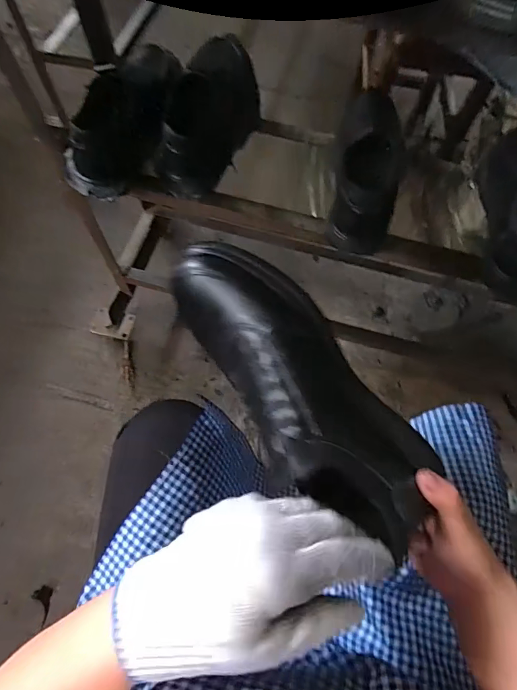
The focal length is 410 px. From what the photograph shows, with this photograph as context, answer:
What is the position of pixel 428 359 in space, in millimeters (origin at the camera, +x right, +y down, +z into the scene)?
(455, 39, 1106)

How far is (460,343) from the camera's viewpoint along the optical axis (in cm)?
110.8

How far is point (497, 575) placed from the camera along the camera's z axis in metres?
0.329

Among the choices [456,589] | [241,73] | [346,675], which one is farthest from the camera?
[241,73]

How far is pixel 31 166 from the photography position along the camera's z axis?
102.8 cm

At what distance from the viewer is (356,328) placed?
3.693 feet

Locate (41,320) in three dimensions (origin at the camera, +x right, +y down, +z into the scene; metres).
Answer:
(-0.590, -0.067, 1.121)

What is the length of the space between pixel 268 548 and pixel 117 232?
4.524 feet

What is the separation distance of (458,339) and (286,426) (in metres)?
0.972

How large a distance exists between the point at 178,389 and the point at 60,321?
40.6cm

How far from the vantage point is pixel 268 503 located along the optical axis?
0.876 ft

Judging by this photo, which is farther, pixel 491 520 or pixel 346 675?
pixel 491 520

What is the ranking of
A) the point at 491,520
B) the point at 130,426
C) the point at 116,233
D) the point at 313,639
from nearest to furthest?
the point at 313,639
the point at 491,520
the point at 130,426
the point at 116,233

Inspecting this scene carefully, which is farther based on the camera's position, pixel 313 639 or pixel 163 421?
pixel 163 421

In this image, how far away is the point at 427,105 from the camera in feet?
4.078

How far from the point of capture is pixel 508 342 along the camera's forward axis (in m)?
1.097

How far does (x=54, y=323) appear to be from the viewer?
1.140 metres

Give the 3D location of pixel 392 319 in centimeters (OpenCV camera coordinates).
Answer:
(36.4, -6.9, 112.5)

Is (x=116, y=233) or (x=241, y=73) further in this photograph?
(x=116, y=233)

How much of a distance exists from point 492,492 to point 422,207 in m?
0.444

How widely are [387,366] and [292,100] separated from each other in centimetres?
98.3

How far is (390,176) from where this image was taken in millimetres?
545

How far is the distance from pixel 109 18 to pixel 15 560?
129.2 cm
